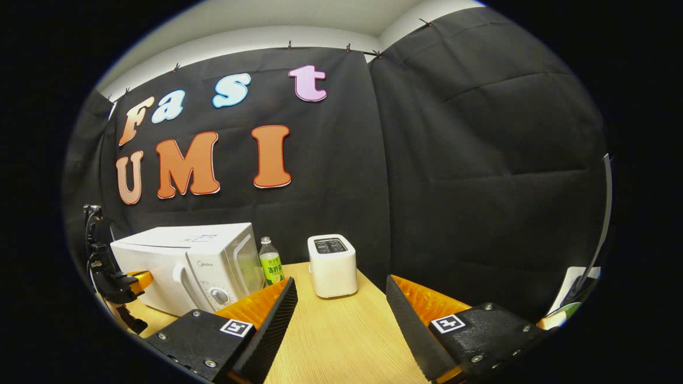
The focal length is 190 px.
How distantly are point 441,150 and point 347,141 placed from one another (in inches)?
16.62

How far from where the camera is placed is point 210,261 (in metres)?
0.253

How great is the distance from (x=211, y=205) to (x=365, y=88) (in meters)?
1.017

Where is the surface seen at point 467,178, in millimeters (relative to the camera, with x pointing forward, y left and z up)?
(562, -451, 59)

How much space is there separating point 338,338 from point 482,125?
807 millimetres

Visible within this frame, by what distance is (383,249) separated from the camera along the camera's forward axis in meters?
0.883

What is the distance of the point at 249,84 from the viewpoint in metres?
0.693

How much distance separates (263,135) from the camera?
0.723m

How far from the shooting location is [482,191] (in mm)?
511

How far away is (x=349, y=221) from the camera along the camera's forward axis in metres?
0.835

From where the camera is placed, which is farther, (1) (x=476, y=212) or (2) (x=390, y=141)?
(2) (x=390, y=141)

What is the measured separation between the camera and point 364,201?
2.824ft

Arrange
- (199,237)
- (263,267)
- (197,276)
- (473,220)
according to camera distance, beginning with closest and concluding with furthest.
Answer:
1. (197,276)
2. (199,237)
3. (263,267)
4. (473,220)

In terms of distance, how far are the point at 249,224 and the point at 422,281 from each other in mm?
763

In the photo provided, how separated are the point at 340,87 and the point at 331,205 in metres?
0.693

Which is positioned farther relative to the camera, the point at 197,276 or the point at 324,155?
the point at 324,155

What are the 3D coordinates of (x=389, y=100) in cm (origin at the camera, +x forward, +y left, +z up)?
(88.4, -26.0, 56.1)

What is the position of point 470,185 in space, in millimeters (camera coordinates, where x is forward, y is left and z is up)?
(549, -457, 30)

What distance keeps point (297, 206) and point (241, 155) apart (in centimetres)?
34.5

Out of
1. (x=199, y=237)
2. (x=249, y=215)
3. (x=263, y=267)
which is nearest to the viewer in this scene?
(x=199, y=237)

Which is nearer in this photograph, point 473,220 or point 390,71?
point 473,220

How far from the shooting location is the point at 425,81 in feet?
2.183

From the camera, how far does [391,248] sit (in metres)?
0.903
